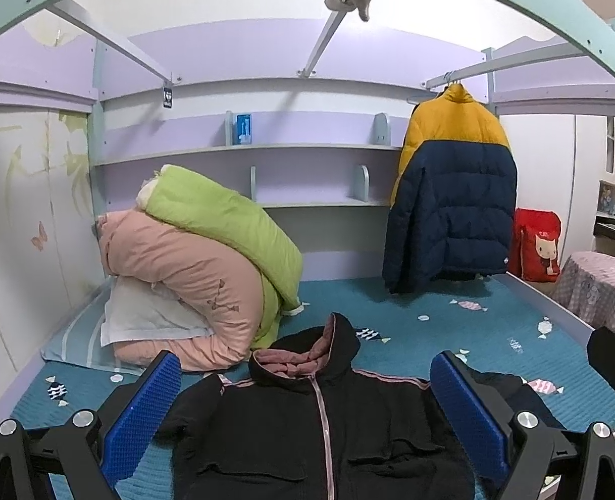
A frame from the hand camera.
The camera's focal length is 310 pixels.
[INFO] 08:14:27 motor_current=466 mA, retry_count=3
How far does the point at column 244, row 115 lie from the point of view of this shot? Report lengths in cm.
112.5

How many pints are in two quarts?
There are four pints in two quarts.

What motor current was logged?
466 mA

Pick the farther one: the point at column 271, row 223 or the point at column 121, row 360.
point at column 271, row 223

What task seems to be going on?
Probably folding a jacket

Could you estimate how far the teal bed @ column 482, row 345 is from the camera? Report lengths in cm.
90.7

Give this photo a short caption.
A dark zip-up jacket lies spread out in front of a robot gripper, with folded bedding behind it.

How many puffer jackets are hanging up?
One puffer jacket is hanging up.

